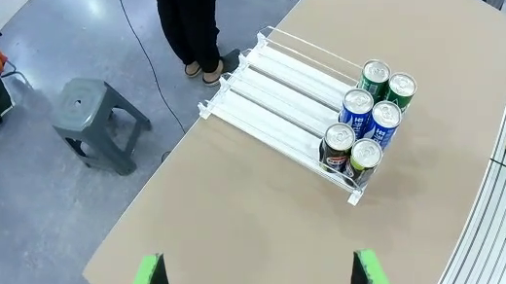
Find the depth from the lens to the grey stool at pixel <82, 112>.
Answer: About 1360mm.
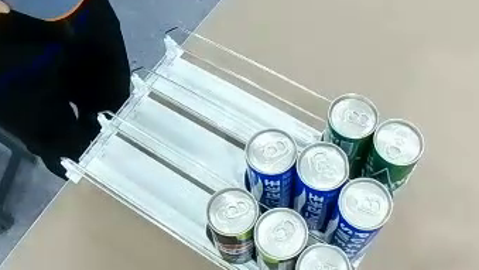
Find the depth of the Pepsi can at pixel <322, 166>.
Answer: About 477mm.
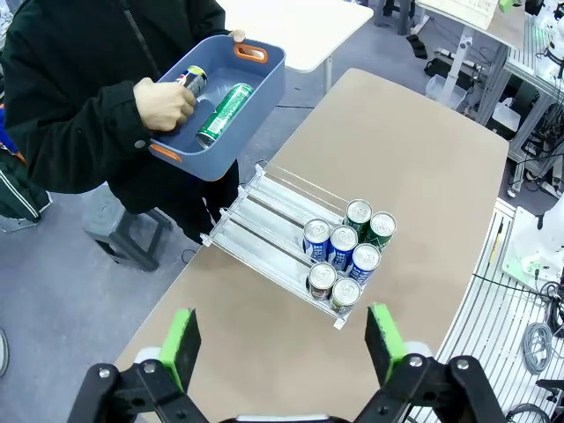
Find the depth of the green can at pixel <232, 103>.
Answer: About 527mm.
